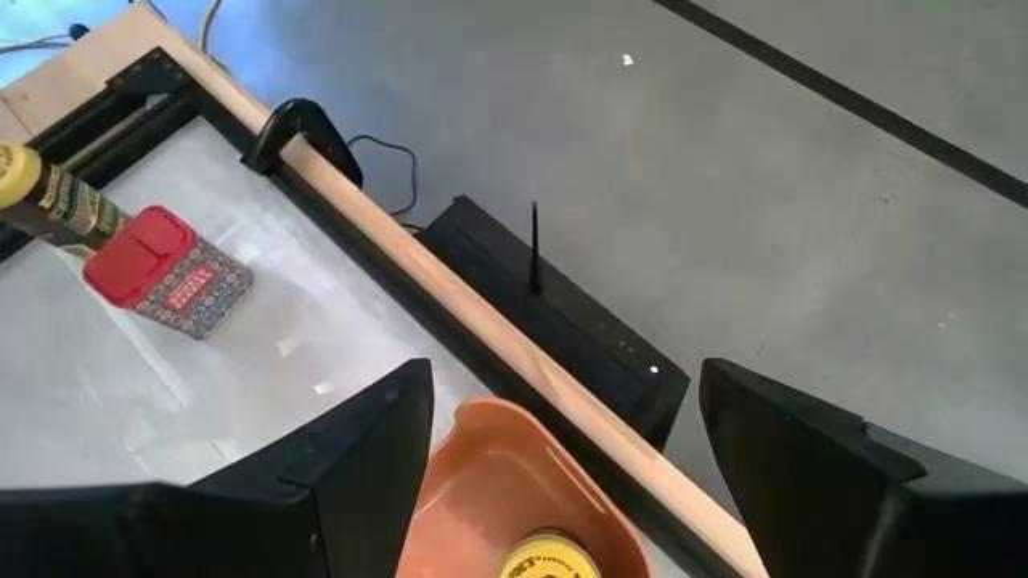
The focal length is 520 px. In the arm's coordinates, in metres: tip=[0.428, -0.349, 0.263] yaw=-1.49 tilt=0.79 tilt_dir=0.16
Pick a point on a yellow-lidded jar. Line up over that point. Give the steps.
Yellow-lidded jar: at (55, 207)
Spot straight below the gripper: (568, 469)
Gap right in the picture: about -0.353 m
Gap up in the picture: about 0.171 m
Picture right, in the arm's axes = (cos(yaw), sin(yaw)) = (cos(-1.49), sin(-1.49)) = (0.081, -0.997)
Picture up, in the arm's axes = (-sin(yaw), cos(yaw)) = (0.997, 0.081)
Move = gap right * picture right + gap up * picture up = -0.353 * (0.081, -0.997) + 0.171 * (0.997, 0.081) = (0.142, 0.366) m
Target = tip + move = (0.428, -0.349) + (0.142, 0.366) = (0.570, 0.017) m
Distance to move = sqrt(0.142^2 + 0.366^2) = 0.393 m
Lined up before moving (within 0.02 m)? 0.393 >= 0.02, so no
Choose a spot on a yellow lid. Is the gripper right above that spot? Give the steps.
Yellow lid: at (20, 159)
Spot straight below the gripper: (568, 469)
Gap right in the picture: about -0.353 m
Gap up in the picture: about 0.187 m
Picture right, in the arm's axes = (cos(yaw), sin(yaw)) = (cos(-1.49), sin(-1.49)) = (0.081, -0.997)
Picture up, in the arm's axes = (-sin(yaw), cos(yaw)) = (0.997, 0.081)
Move = gap right * picture right + gap up * picture up = -0.353 * (0.081, -0.997) + 0.187 * (0.997, 0.081) = (0.158, 0.367) m
Target = tip + move = (0.428, -0.349) + (0.158, 0.367) = (0.586, 0.018) m
Distance to move = sqrt(0.158^2 + 0.367^2) = 0.400 m
Lined up (within 0.02 m)? 0.400 >= 0.02, so no
